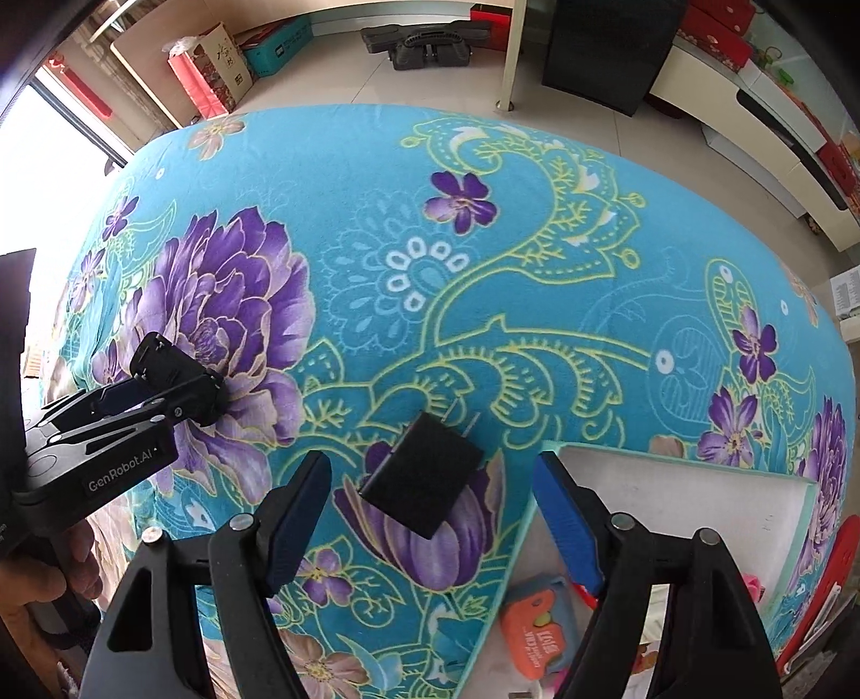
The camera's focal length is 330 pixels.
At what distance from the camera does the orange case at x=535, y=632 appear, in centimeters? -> around 12.9 cm
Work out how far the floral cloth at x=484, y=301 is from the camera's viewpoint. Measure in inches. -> around 6.8 in
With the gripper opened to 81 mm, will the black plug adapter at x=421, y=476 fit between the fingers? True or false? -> true
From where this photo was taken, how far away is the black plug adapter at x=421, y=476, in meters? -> around 0.145 m
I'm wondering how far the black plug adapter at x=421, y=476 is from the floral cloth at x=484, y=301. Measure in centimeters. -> around 9.6 cm
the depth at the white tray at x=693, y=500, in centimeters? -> around 15.1 cm
